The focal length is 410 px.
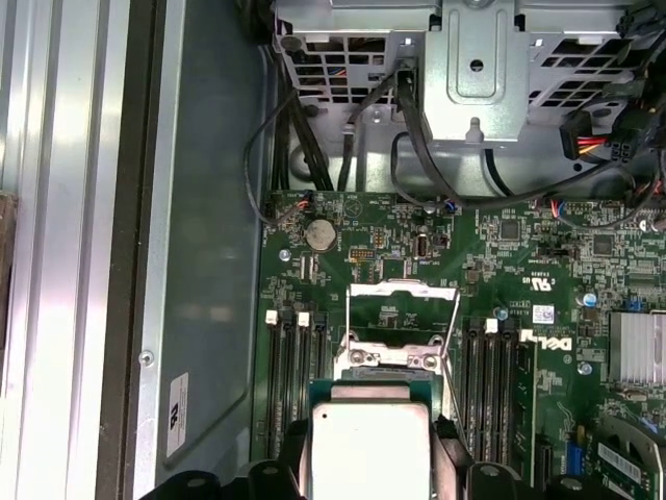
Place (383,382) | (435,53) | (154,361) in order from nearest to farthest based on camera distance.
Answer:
(154,361) < (383,382) < (435,53)

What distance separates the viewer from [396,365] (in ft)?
0.862

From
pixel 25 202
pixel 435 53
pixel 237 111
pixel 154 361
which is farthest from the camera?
pixel 25 202

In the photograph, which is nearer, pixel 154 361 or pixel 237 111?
pixel 154 361

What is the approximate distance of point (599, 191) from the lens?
0.274 meters

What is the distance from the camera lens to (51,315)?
31.3 cm

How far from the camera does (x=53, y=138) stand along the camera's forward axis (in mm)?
317

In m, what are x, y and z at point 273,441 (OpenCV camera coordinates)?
(-0.038, 0.121, 0.268)

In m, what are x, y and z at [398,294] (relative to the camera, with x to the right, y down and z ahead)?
(0.043, 0.025, 0.269)

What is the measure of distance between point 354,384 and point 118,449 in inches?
3.15

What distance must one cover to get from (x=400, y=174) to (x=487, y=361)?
136 millimetres

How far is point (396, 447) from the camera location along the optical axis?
146 millimetres

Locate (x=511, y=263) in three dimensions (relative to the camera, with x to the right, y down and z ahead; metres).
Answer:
(0.116, 0.004, 0.265)

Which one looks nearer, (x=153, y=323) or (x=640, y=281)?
(x=153, y=323)

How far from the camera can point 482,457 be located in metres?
0.258

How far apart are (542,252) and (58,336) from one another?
1.160 ft

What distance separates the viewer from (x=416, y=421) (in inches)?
5.73

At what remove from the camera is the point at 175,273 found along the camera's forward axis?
0.160 meters

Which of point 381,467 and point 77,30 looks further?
point 77,30

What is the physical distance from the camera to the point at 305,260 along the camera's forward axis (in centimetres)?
27.6

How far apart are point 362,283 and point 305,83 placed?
131 millimetres

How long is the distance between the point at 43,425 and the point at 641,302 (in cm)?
43.1

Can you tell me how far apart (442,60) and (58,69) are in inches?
11.80
